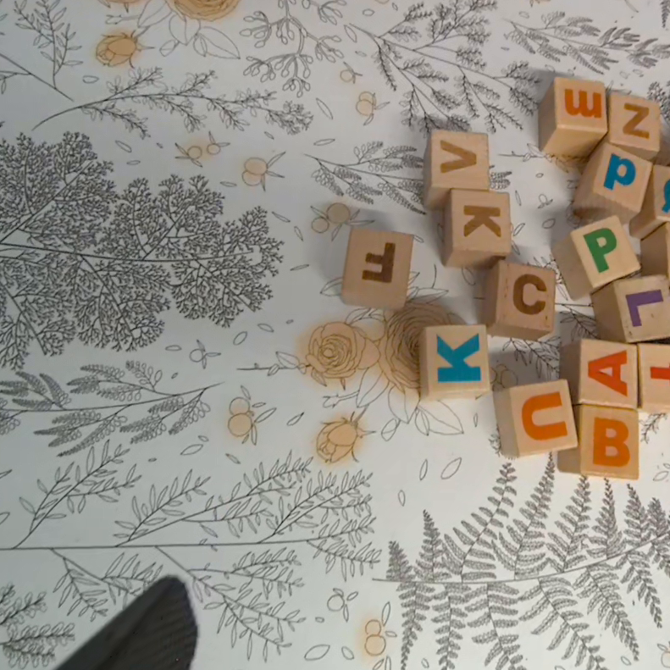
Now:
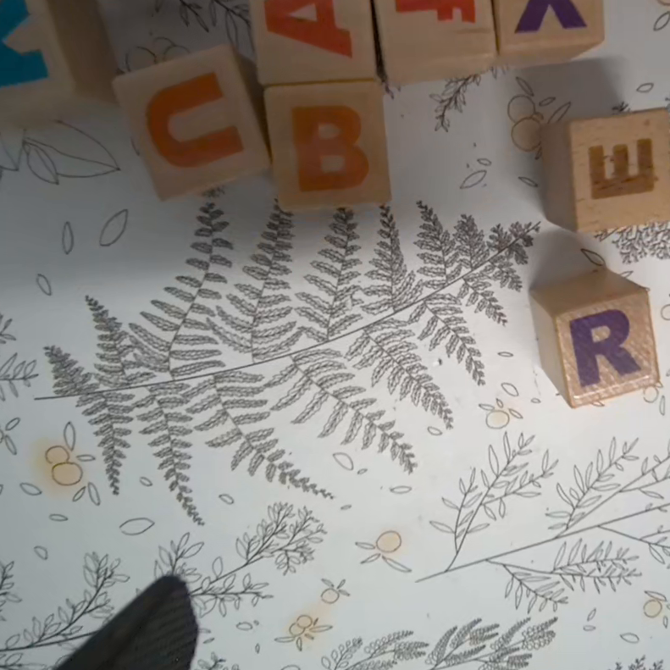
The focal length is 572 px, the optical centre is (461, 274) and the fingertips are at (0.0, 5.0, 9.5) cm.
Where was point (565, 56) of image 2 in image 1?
out of view
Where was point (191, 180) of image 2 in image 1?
[537, 447]
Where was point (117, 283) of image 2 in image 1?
[444, 504]
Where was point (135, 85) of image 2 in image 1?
[521, 392]
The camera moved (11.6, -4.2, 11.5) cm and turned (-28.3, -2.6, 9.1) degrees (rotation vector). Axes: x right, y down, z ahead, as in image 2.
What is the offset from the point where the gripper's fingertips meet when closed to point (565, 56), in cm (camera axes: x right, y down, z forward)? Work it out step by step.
Match in image 1: out of view, so can't triangulate
Estimated depth ≈ 16.6 cm
Right of the camera ≈ 3.0 cm
Down from the camera ≈ -5.9 cm
From the fingertips = (right, down, depth) - fingertips = (3.0, -5.9, 16.6) - (0.0, 5.0, 9.5) = (3.0, -10.9, 7.1) cm
Between the fingers? no
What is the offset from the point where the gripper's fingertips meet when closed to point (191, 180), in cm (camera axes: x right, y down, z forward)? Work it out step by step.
Match in image 1: (537, 447)
Lens distortion: small
Corrected for the turn = (537, 447) rotated by (28.3, 2.6, -9.1) degrees = (566, 143)
Disparity in x = 566 - 191 = 375 px
Pixels from centre = 566 - 461 = 105 px
Depth = (focal length × move right - pixels from centre × move ahead) / disparity = (572 × 11.6 - 105 × 11.5) / 375 = (6635.2 - 1207.5) / 375 = 5427.7 / 375 = 14.5 cm
Right of the camera ≈ -6.9 cm
Down from the camera ≈ -2.2 cm
From the fingertips = (right, down, depth) - fingertips = (-6.9, -2.2, 14.5) - (0.0, 5.0, 9.5) = (-6.9, -7.2, 5.0) cm
Between the fingers? no
